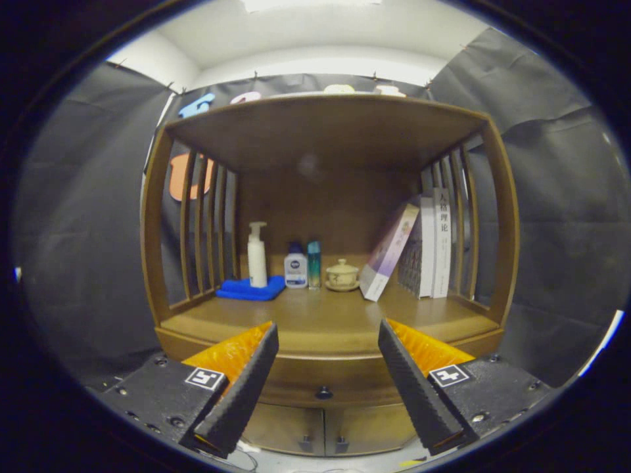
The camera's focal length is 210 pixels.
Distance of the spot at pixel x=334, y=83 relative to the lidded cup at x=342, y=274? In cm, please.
119.0
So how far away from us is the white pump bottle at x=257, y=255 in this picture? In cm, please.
56.1
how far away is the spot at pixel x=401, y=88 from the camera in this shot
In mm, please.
919
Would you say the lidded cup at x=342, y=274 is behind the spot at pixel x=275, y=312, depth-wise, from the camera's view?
yes
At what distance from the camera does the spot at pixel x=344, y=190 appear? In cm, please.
60.8
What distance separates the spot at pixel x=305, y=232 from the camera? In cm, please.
62.5
